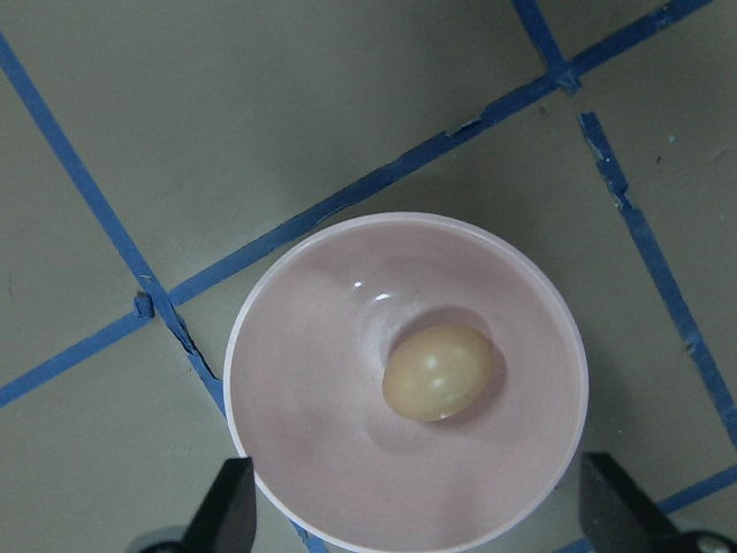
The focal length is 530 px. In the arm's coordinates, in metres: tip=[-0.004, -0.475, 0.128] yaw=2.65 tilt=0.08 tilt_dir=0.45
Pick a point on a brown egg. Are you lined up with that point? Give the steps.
Brown egg: at (439, 371)
Going straight down, the gripper lands at: (407, 367)
Offset right in the picture ≈ 0.015 m
Offset up in the picture ≈ -0.002 m
Picture right, in the arm's axes = (cos(yaw), sin(yaw)) = (cos(2.65), sin(2.65)) = (-0.882, 0.472)
Picture up, in the arm's axes = (-sin(yaw), cos(yaw)) = (-0.472, -0.882)
Move = offset right · picture right + offset up · picture up = 0.015 · (-0.882, 0.472) + (-0.002) · (-0.472, -0.882) = (-0.012, 0.009) m
New position = tip + move = (-0.004, -0.475) + (-0.012, 0.009) = (-0.016, -0.466) m
Length of the move = √((-0.012)² + 0.009²) = 0.015 m
Lined up (within 0.02 m)? 0.015 < 0.02, so yes
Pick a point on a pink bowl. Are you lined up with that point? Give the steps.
Pink bowl: at (374, 480)
Going straight down, the gripper lands at: (407, 367)
Offset right in the picture ≈ -0.016 m
Offset up in the picture ≈ -0.057 m
Picture right, in the arm's axes = (cos(yaw), sin(yaw)) = (cos(2.65), sin(2.65)) = (-0.882, 0.472)
Picture up, in the arm's axes = (-sin(yaw), cos(yaw)) = (-0.472, -0.882)
Move = offset right · picture right + offset up · picture up = -0.016 · (-0.882, 0.472) + (-0.057) · (-0.472, -0.882) = (0.041, 0.043) m
New position = tip + move = (-0.004, -0.475) + (0.041, 0.043) = (0.037, -0.432) m
Length of the move = √(0.041² + 0.043²) = 0.059 m
Lined up (within 0.02 m)? 0.059 ≥ 0.02, so no
